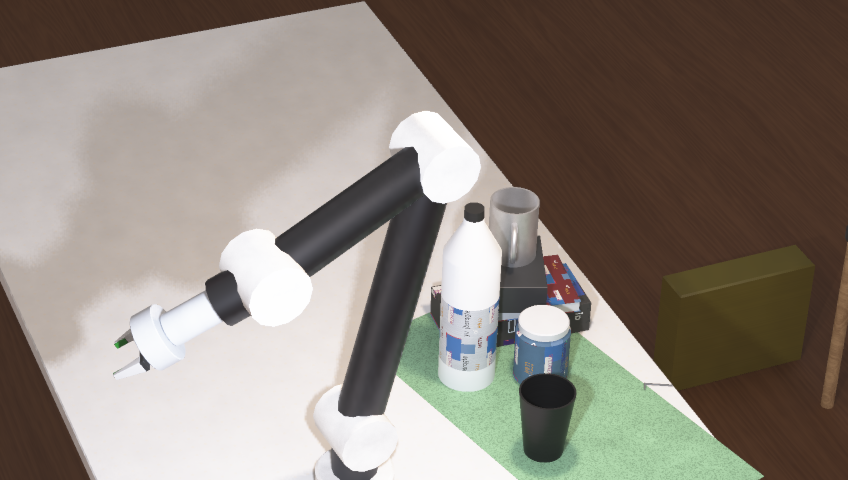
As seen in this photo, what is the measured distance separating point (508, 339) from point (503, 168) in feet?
6.890

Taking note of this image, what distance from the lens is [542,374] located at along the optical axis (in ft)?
10.943

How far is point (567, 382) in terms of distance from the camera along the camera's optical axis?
10.910ft

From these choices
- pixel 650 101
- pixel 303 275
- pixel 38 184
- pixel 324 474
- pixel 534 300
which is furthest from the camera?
pixel 650 101

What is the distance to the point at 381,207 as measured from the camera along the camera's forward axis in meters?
2.947

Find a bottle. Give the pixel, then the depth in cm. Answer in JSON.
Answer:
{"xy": [469, 304], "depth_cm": 337.8}

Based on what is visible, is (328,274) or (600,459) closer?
(600,459)

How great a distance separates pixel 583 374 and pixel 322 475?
1.605ft

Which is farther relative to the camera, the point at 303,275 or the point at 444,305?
the point at 444,305

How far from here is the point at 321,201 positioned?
3884mm

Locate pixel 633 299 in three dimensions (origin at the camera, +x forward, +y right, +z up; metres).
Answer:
(5.208, 0.481, -0.137)

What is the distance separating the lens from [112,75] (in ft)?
13.784

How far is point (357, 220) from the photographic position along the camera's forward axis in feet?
9.612

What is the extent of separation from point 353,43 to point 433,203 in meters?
1.346

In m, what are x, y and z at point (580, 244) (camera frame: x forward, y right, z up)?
(5.380, 0.371, -0.011)

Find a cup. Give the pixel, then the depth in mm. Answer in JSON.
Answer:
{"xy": [545, 415], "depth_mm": 3278}

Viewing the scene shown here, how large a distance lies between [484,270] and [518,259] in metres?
0.184

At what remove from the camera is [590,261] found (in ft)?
17.469

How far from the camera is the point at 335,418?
3197 millimetres
